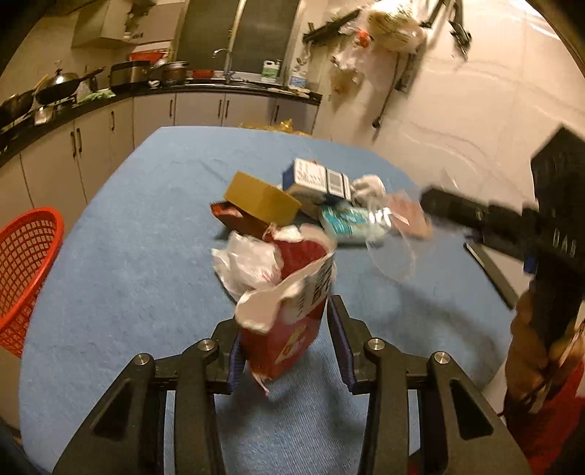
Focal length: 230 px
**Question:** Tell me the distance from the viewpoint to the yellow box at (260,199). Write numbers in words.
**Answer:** nineteen centimetres

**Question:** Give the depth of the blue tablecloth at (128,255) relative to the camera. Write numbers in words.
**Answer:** sixteen centimetres

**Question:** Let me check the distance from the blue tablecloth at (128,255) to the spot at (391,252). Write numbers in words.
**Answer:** twenty-eight centimetres

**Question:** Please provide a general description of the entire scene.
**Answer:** The scene shows a kitchen with a cloth-covered table holding an assortment of packets, boxes and crumpled plastic. Black gripper fingers extend from the bottom edge around a packet, and a person's hand is visible near dark equipment on the right. Cabinets, pots and a counter with a tap stand in the background.

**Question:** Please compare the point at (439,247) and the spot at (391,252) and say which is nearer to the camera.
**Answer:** the spot at (391,252)

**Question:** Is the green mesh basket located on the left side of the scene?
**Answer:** The mesh basket on the left side is red, not green.

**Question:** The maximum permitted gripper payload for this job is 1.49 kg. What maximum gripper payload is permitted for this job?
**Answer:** The maximum permitted gripper payload is 1.49 kg.

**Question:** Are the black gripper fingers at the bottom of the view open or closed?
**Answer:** Open, with the fingers apart.

